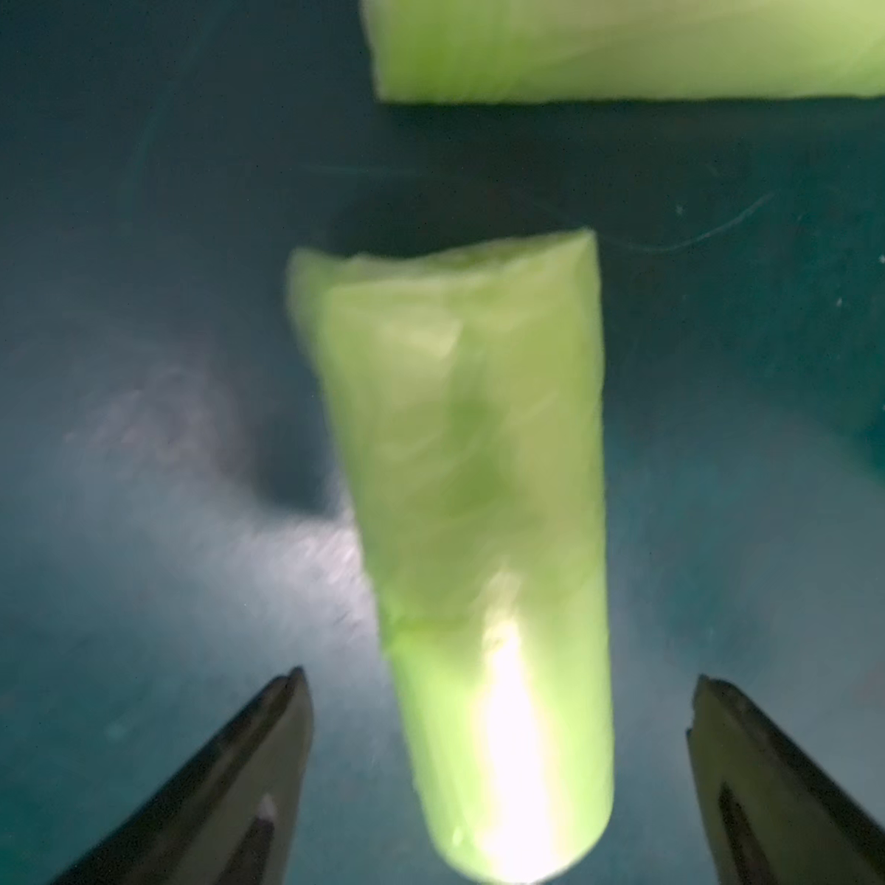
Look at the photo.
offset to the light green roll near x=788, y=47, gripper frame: Right 45 mm, up 103 mm and forward 34 mm
